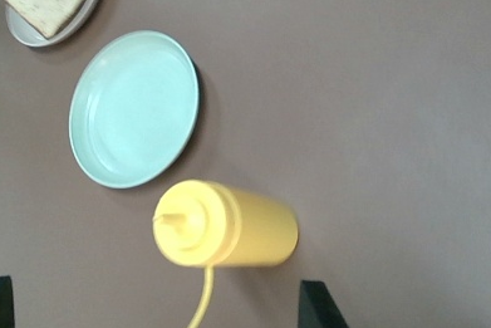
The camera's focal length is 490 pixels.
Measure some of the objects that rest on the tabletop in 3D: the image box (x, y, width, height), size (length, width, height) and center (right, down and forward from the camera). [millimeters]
- light blue plate: [69, 31, 131, 158], [189, 186, 20], [-141, -67, 599] mm

